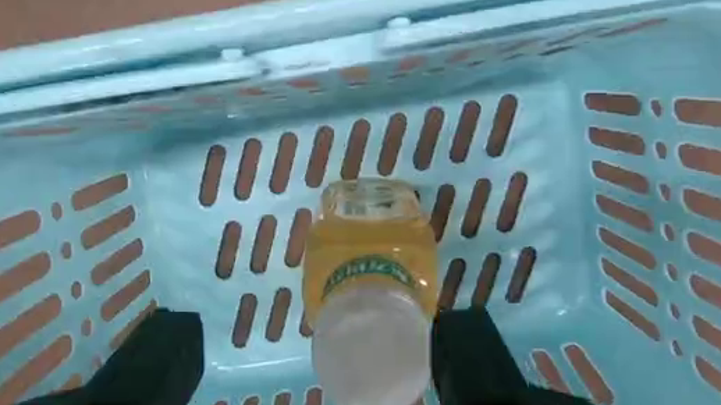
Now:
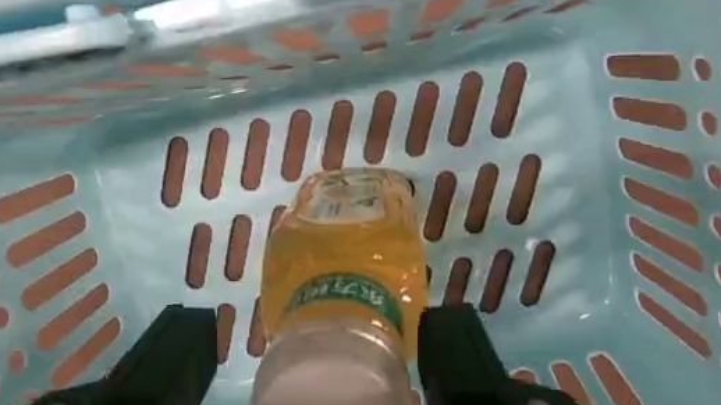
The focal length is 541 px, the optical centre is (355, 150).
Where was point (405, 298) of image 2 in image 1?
[422, 281]
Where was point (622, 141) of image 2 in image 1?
[595, 163]
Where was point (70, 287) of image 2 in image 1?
[123, 270]
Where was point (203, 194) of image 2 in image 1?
[236, 195]
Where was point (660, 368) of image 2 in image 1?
[621, 353]
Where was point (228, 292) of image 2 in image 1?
[252, 284]
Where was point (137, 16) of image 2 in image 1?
[261, 56]
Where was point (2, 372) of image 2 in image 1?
[76, 336]
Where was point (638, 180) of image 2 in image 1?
[606, 195]
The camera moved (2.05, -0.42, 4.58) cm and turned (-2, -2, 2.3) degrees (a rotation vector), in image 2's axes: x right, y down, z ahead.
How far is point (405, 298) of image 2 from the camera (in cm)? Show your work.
Same point in image 1: (422, 281)
Lens distortion: small
Corrected for the turn = (422, 281) rotated by (2, 2, -2.3) degrees = (445, 259)
Shift in x = 445 - 405 = 40 px
Pixels from centre = 445 - 355 = 90 px
Depth = (focal length * move right - pixels from centre * move ahead) / shift = (541 * 2.05 - 90 * 4.58) / 40 = (1109.05 - 412.2) / 40 = 696.85 / 40 = 17.4 cm
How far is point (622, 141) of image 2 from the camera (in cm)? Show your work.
Same point in image 1: (595, 163)
Lens distortion: small
Corrected for the turn = (595, 163) rotated by (2, 2, -2.3) degrees = (618, 134)
Shift in y = 134 - 141 = -7 px, too small to triangulate
Estimated depth ≈ 24.6 cm
